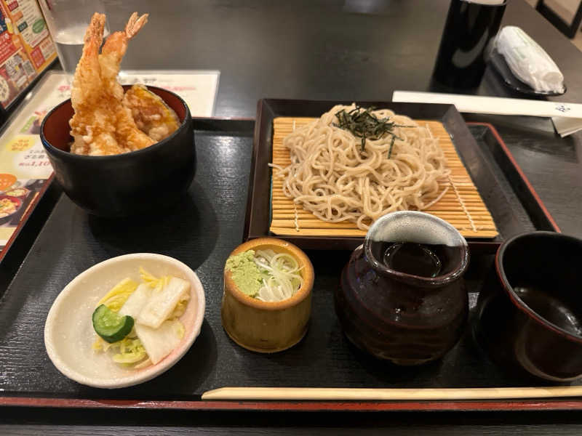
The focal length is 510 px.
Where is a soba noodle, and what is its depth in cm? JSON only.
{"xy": [364, 171], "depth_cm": 45.0}
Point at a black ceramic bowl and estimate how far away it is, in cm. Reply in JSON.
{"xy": [125, 169], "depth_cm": 36.4}
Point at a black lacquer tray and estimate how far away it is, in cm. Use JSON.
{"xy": [471, 151], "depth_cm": 48.4}
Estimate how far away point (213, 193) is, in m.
0.46
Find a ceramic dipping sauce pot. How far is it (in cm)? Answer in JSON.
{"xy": [406, 289], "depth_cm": 30.3}
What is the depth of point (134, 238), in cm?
41.8
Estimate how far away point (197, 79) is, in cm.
63.9
